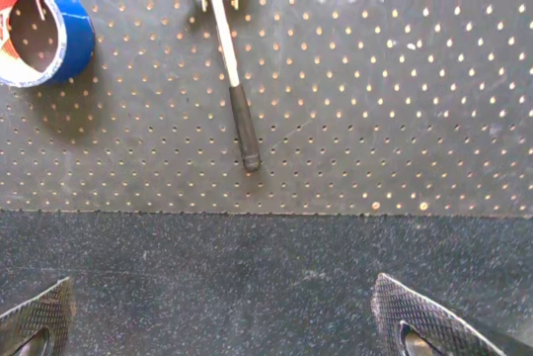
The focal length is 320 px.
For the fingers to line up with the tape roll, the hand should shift 194 mm left.
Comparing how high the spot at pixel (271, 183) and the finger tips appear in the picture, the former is higher.
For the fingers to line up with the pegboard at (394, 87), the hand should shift 152 mm right.
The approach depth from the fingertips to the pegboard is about 232 mm.
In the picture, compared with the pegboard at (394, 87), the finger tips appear lower.
